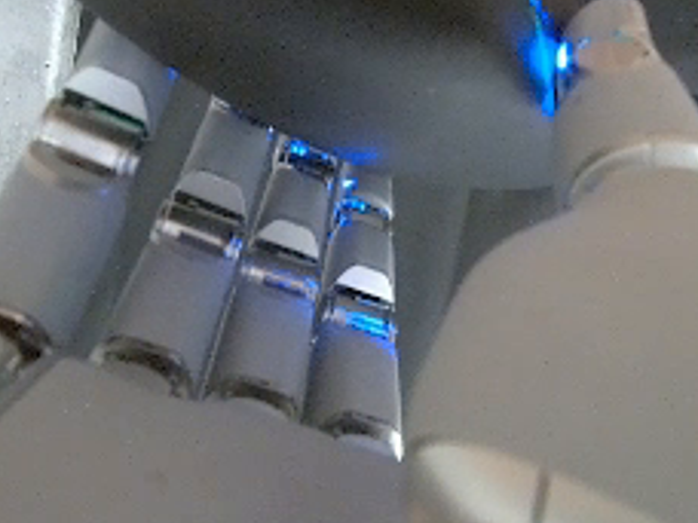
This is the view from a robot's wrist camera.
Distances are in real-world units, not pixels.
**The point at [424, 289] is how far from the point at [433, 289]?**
8 millimeters.

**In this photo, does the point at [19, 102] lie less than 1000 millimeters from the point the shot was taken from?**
Yep.

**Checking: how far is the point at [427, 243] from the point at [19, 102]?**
373 millimeters.

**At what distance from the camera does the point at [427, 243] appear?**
593 millimeters.

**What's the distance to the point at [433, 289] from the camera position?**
600 millimeters.

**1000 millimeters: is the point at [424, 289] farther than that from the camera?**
Nope.

